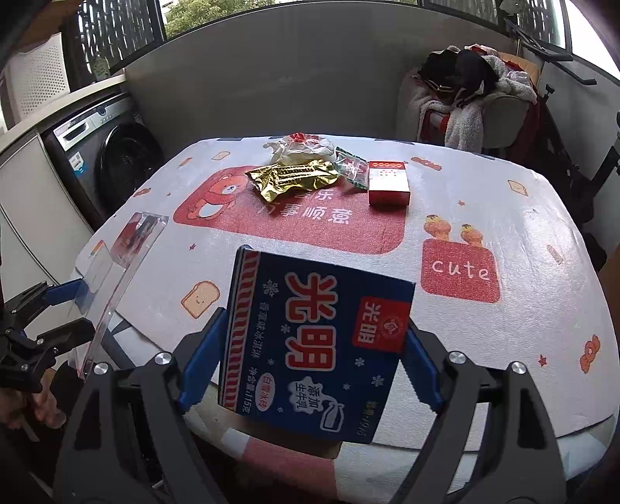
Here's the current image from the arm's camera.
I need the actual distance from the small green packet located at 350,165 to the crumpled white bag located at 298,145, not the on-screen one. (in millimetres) It comes to 100 mm.
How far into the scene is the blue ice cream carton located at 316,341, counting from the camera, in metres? About 0.095 m from the camera.
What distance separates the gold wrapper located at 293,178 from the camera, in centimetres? About 35.0 cm.
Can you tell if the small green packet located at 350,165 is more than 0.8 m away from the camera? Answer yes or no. No.
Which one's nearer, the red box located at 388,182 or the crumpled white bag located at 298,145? the red box
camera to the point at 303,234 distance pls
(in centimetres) The depth is 29.0 cm.
